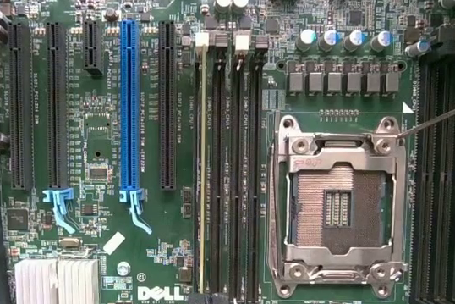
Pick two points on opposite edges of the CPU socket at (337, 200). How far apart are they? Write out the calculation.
Real size ≈ 8.3 cm
Endpoints: (337, 282), (338, 133)
Size in the image = √((338 - 337)² + (282 - 133)²) = 149 px
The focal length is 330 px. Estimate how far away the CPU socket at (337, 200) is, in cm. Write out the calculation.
Depth = focal length · real size / size in the image = 330 · 8.3 / 149 = 18.4 cm
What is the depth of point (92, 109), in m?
0.187
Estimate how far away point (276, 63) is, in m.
0.184
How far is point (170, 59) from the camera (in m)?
0.180
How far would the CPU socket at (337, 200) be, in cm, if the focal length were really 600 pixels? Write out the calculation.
Depth = focal length · real size / size in the image = 600 · 8.3 / 149 = 33.4 cm
